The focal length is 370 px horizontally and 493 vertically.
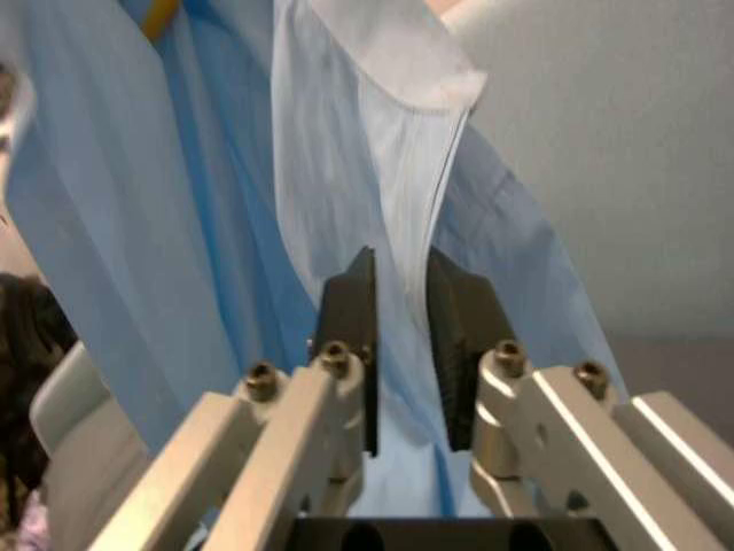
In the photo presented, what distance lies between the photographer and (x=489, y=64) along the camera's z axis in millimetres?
481

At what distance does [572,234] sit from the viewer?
0.481m

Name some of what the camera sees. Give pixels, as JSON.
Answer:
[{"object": "hanger", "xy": [161, 13]}]
